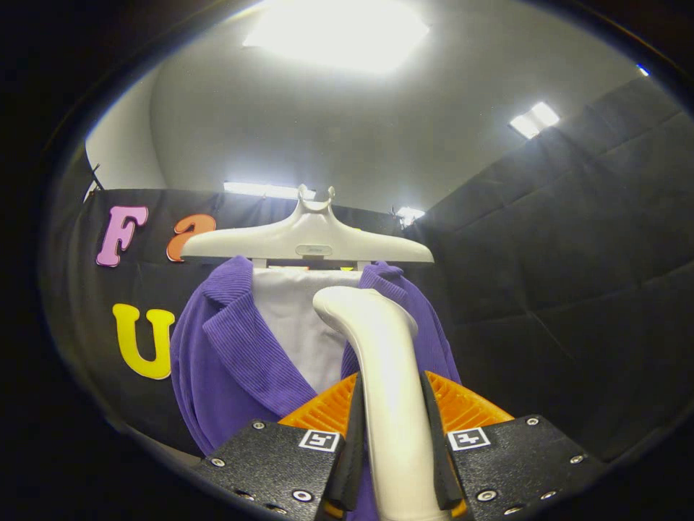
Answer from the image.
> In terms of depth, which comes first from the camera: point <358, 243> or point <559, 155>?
Point <358, 243>
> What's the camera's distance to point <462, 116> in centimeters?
154.8 centimeters
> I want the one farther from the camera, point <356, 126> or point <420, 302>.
Point <356, 126>
